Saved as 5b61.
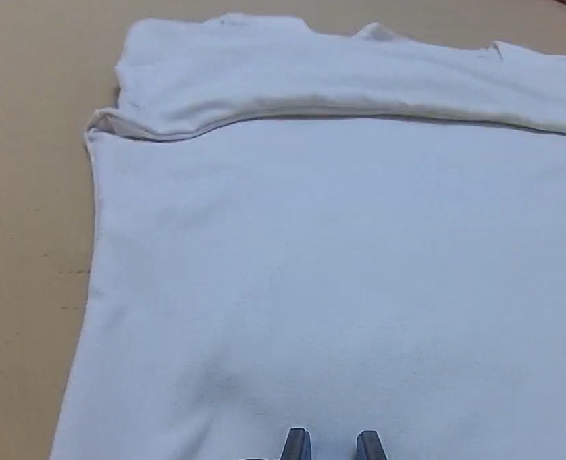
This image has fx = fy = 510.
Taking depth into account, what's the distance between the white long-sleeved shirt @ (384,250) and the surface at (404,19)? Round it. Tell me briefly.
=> Roughly 19 in.
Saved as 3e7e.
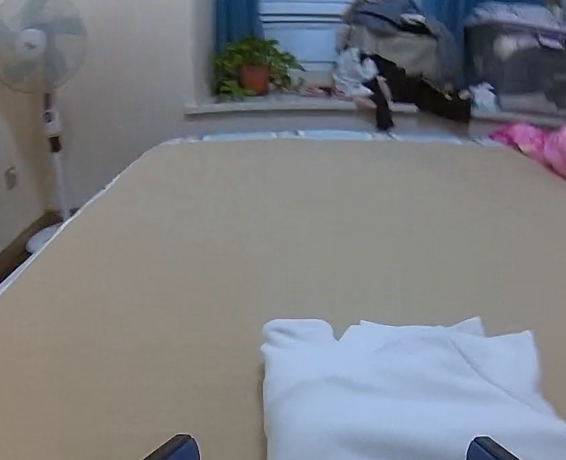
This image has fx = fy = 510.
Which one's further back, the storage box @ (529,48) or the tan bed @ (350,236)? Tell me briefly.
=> The storage box is farther.
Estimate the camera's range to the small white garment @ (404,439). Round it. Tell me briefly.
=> Roughly 12 in.
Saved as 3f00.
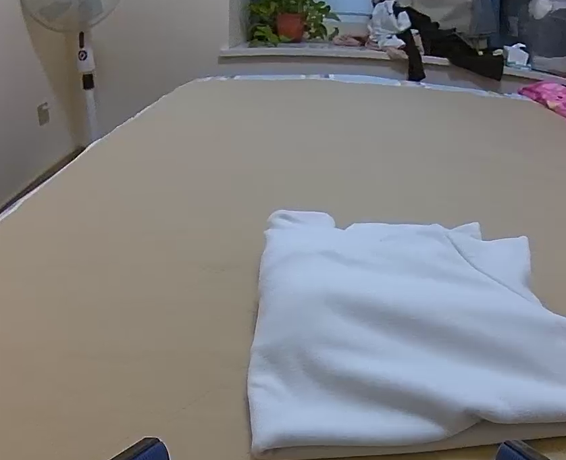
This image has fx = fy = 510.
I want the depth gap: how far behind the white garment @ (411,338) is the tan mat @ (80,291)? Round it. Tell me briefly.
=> By about 6 in.
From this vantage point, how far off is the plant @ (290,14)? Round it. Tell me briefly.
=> Depth: 107 in.
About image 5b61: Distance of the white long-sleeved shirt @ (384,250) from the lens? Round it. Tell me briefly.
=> Depth: 9 in.
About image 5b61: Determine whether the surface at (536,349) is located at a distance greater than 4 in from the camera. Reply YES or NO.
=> YES
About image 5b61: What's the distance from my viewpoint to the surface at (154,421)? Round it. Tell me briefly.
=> About 7 in from the camera.
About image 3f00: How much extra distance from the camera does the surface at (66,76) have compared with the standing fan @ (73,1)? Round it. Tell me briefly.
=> 15 in behind.
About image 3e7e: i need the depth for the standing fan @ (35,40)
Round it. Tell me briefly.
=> 79 in, roughly.
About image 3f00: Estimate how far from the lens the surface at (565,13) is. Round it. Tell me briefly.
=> 85 in or so.
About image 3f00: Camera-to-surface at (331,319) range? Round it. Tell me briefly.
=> Depth: 14 in.
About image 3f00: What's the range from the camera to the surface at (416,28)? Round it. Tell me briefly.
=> Close to 94 in.
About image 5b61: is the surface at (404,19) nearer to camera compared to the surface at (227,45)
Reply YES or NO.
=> NO
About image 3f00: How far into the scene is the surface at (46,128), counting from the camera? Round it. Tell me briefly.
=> Roughly 97 in.
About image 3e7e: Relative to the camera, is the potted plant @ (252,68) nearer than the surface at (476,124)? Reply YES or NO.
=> NO
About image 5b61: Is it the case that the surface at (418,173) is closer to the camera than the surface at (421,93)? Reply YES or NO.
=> YES
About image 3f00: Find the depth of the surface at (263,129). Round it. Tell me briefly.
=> 42 in.
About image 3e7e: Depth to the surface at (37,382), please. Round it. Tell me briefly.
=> Its depth is about 19 in.
